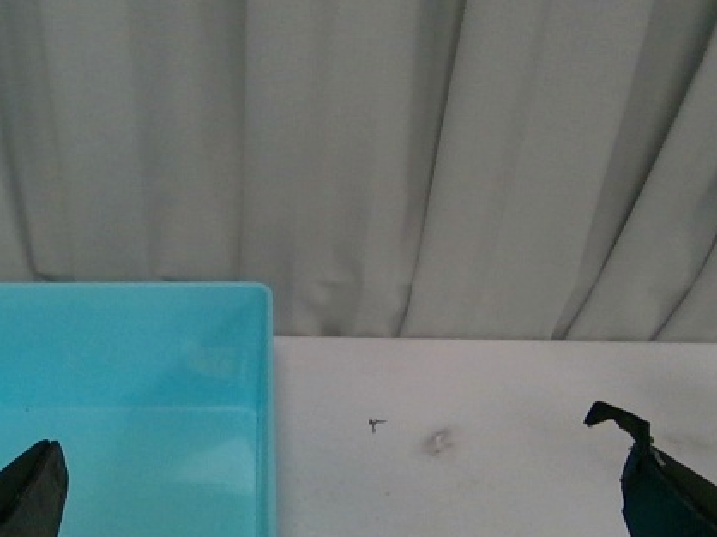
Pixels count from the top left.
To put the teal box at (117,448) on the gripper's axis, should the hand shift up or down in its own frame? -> down
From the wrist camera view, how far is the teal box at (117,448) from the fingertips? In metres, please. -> 0.386
